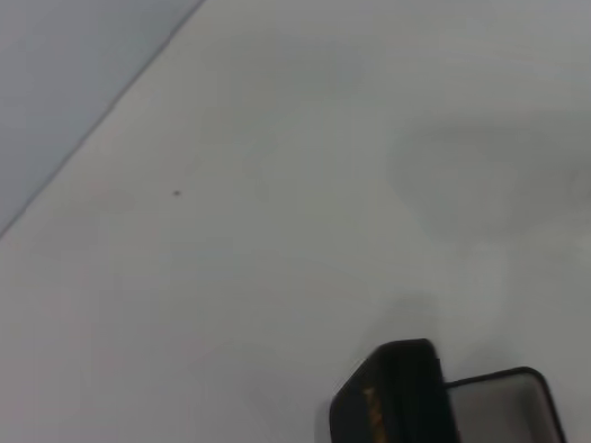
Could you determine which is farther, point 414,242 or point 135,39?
point 135,39

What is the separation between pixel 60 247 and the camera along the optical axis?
1.145 ft

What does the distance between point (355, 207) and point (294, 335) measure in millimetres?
67

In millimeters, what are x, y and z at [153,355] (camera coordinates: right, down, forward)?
(-63, 60, 307)

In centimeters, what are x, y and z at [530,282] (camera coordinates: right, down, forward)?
(9.8, 2.6, 28.4)

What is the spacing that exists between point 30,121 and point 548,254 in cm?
26.9

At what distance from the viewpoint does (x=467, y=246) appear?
0.978ft

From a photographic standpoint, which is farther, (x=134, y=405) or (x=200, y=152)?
(x=200, y=152)

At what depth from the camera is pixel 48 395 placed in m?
0.309

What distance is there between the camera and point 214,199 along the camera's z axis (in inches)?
13.39

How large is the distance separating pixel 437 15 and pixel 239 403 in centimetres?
22.3

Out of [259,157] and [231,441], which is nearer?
[231,441]

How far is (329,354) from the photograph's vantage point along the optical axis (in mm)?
288

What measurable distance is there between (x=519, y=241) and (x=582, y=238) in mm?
25

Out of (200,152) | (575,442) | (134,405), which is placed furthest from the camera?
(200,152)

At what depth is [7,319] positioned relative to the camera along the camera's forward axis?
335mm

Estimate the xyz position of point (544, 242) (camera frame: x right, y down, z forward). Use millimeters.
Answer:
(106, 9, 291)

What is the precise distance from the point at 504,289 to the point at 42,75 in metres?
0.256

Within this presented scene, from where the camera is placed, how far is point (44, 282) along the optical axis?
1.118ft

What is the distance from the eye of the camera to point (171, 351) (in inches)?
12.04

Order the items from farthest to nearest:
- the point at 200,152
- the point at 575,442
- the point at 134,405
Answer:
the point at 200,152
the point at 134,405
the point at 575,442

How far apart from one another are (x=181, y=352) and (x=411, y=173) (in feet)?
0.438

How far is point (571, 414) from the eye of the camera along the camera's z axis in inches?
10.10
